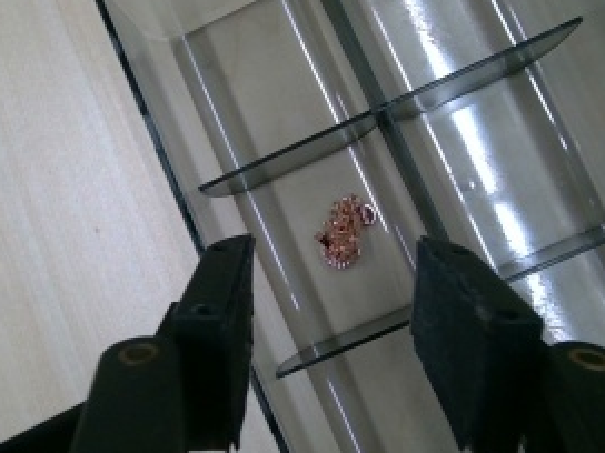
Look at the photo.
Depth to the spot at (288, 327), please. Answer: About 164 mm
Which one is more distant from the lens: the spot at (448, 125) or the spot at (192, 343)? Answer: The spot at (448, 125)
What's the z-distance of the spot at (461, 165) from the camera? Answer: About 164 mm
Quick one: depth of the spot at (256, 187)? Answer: About 168 mm
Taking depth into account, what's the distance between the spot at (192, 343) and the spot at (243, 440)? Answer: About 110 mm
